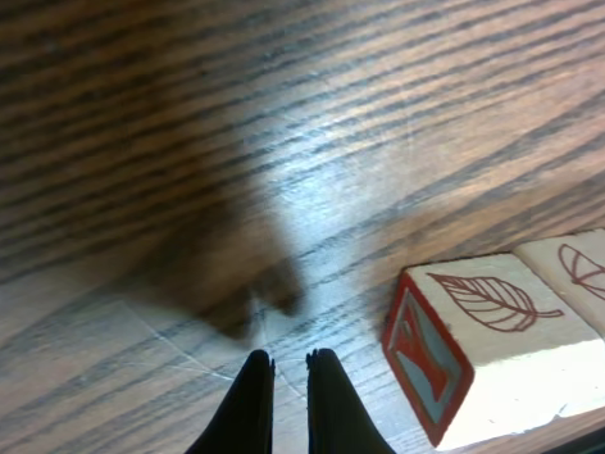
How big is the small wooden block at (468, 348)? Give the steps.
Physical size ≈ 4.3 cm
Opposite edges: (392, 367), (584, 320)
Size in the image = √((584 − 392)² + (367 − 320)²) = 198 px
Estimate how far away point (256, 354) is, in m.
0.089
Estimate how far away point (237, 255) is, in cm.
8.3
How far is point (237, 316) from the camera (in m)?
0.093
